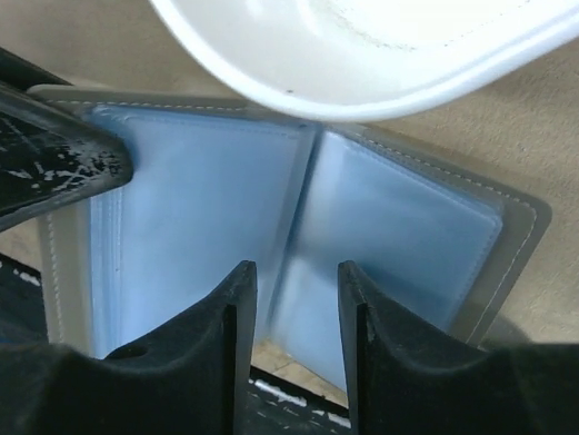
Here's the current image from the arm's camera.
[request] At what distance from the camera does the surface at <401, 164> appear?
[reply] I'd say 0.14 meters.
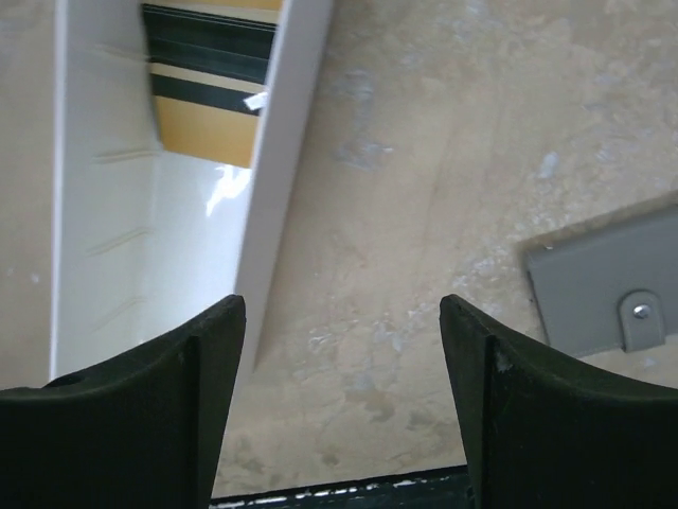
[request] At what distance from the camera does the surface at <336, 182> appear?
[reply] I'd say 0.26 meters.
